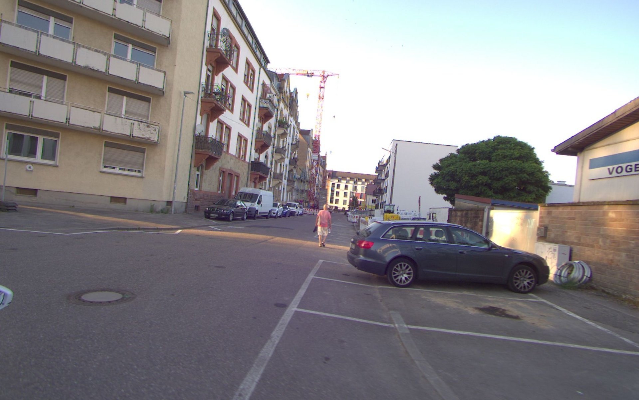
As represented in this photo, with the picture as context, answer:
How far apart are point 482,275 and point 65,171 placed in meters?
19.4

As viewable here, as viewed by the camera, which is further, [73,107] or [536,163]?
[536,163]

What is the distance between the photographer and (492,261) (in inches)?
290

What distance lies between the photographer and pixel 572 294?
25.6 ft

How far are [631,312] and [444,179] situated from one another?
16376 mm

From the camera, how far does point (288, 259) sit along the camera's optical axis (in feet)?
30.6

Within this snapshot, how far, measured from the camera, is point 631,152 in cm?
812

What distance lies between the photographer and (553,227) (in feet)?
33.6

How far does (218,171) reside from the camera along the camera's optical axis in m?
27.3

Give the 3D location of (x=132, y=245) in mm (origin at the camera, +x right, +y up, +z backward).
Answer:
(-4877, -923, -8522)

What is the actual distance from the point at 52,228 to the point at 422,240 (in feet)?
37.2

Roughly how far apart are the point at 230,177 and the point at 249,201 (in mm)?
5840

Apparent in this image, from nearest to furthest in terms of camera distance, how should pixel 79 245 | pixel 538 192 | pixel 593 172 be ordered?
pixel 79 245, pixel 593 172, pixel 538 192

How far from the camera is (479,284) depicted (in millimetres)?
8193

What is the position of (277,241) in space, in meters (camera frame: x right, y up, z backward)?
(-1.74, -1.25, -12.95)

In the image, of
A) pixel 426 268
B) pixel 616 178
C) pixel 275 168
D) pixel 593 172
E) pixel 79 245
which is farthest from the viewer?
pixel 275 168

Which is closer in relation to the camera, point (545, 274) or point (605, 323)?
point (605, 323)

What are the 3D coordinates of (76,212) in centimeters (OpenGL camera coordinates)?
(-1089, -13, -1460)

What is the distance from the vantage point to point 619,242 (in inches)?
309

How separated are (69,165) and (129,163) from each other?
269 cm

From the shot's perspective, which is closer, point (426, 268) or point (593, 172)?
point (426, 268)

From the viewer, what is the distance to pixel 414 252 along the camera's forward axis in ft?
23.6

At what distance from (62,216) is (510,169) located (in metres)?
22.2
